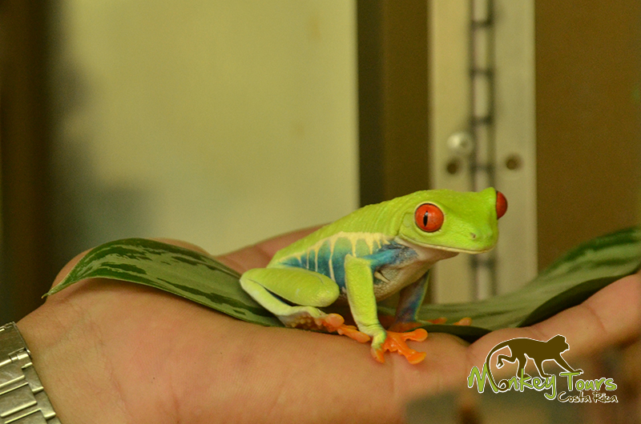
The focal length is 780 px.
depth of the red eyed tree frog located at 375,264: 16 cm.
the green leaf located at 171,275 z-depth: 15 cm.
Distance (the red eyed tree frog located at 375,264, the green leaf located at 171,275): 4 cm.
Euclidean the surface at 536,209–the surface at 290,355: 6 cm.
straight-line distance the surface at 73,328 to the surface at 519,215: 10 cm.
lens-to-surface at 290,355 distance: 15 cm.
